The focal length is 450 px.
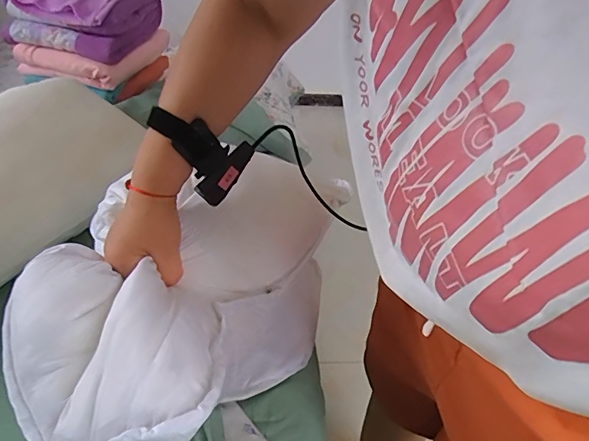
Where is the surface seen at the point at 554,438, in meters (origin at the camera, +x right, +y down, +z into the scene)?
(0.190, 0.161, 0.354)

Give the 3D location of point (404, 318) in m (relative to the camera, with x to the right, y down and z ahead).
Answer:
(0.124, 0.112, 0.529)

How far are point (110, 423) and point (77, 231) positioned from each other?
525mm

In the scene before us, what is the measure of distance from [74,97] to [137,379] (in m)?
0.696

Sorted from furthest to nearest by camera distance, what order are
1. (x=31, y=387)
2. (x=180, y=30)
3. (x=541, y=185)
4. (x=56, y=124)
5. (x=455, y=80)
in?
(x=180, y=30) > (x=56, y=124) > (x=31, y=387) > (x=455, y=80) > (x=541, y=185)

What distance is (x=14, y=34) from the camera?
968mm

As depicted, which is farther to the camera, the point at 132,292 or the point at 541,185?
the point at 132,292

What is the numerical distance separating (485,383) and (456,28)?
313 millimetres

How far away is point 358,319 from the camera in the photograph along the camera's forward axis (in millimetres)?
1352

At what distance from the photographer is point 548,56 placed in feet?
0.581

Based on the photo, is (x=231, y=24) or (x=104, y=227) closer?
(x=231, y=24)

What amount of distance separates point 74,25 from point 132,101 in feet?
0.676

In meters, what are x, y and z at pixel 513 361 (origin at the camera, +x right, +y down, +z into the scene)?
(0.101, 0.066, 0.221)

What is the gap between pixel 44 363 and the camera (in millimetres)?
358

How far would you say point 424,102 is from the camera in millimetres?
236

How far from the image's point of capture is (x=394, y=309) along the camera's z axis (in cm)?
55.3

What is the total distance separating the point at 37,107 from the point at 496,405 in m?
0.820

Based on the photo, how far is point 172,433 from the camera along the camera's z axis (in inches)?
11.89

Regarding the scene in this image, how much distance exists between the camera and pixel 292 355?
66.6 centimetres

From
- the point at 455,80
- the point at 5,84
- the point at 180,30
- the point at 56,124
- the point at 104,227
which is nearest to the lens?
the point at 455,80

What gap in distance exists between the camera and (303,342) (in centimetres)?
69.2

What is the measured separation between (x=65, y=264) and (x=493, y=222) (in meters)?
0.366

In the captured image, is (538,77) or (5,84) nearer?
(538,77)
